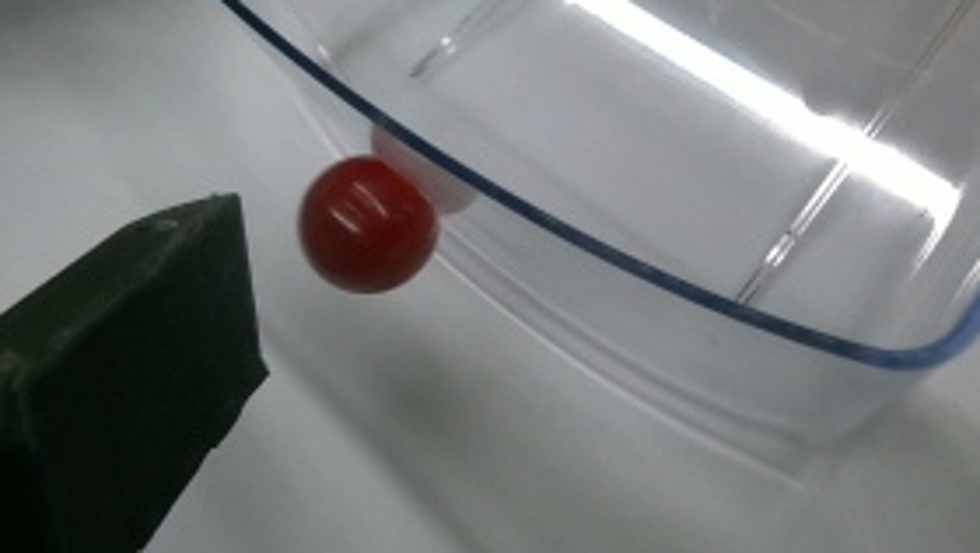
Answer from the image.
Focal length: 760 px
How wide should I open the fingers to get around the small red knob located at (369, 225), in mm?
approximately 18 mm
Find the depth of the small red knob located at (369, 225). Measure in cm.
approximately 9.7 cm
